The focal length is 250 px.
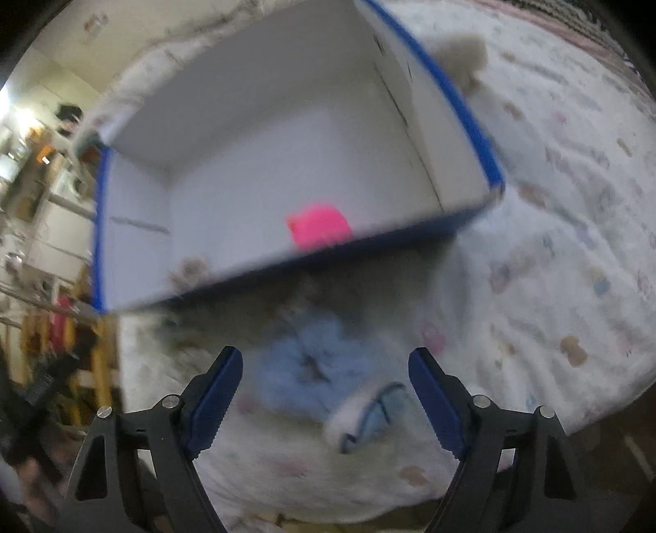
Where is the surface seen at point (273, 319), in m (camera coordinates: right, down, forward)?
(-0.048, 0.032, 0.225)

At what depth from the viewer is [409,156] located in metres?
0.200

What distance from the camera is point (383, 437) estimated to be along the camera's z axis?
16.3 centimetres

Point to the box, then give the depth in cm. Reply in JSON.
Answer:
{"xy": [263, 135], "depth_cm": 25.0}

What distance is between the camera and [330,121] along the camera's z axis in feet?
0.734

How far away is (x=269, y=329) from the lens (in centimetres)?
22.4

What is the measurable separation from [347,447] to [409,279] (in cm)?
13.0

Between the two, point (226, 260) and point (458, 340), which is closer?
point (458, 340)

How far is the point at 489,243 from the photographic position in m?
0.167

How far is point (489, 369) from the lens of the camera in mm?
148

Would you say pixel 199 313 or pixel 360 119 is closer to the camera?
pixel 360 119

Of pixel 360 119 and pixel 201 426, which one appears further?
pixel 360 119

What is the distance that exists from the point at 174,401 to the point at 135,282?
248 millimetres

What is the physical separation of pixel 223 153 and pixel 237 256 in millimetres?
141

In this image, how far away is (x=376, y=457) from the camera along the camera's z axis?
159 millimetres

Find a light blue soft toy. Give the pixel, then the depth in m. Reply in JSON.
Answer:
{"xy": [312, 365], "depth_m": 0.177}

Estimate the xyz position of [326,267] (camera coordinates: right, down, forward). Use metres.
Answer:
(0.001, -0.014, 0.207)

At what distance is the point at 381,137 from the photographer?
207 mm

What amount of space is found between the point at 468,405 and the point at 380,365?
0.385 feet
